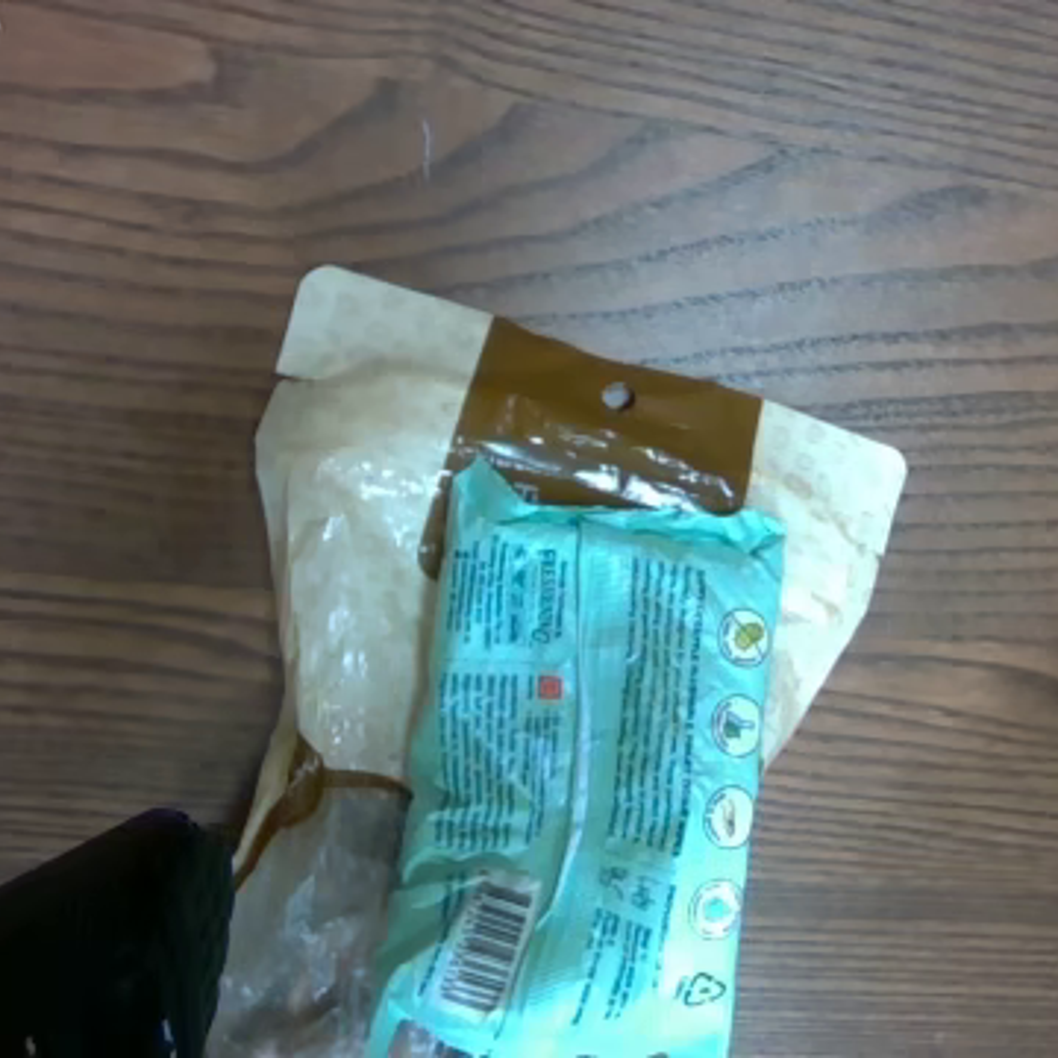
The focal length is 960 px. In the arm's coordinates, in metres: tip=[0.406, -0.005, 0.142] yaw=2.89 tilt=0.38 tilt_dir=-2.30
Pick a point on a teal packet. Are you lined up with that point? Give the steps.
Teal packet: at (583, 762)
Spot straight below the gripper: (578, 630)
Error right in the picture ≈ 0.001 m
Error up in the picture ≈ -0.029 m
Picture right, in the arm's axes = (cos(yaw), sin(yaw)) = (cos(2.89), sin(2.89)) = (-0.969, 0.249)
Picture up, in the arm's axes = (-sin(yaw), cos(yaw)) = (-0.249, -0.969)
Move = error right × picture right + error up × picture up = 0.001 × (-0.969, 0.249) + (-0.029) × (-0.249, -0.969) = (0.006, 0.028) m
New position = tip + move = (0.406, -0.005) + (0.006, 0.028) = (0.412, 0.023) m
Distance to move = √(0.006² + 0.028²) = 0.029 m
Lined up (within 0.02 m)? 0.029 ≥ 0.02, so no
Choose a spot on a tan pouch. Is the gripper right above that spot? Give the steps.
Tan pouch: at (612, 442)
Spot straight below the gripper: (578, 630)
Error right in the picture ≈ 0.011 m
Error up in the picture ≈ 0.038 m
Picture right, in the arm's axes = (cos(yaw), sin(yaw)) = (cos(2.89), sin(2.89)) = (-0.969, 0.249)
Picture up, in the arm's axes = (-sin(yaw), cos(yaw)) = (-0.249, -0.969)
Move = error right × picture right + error up × picture up = 0.011 × (-0.969, 0.249) + 0.038 × (-0.249, -0.969) = (-0.020, -0.034) m
New position = tip + move = (0.406, -0.005) + (-0.020, -0.034) = (0.386, -0.039) m
Distance to move = √((-0.020)² + (-0.034)²) = 0.039 m
Lined up (within 0.02 m)? 0.039 ≥ 0.02, so no
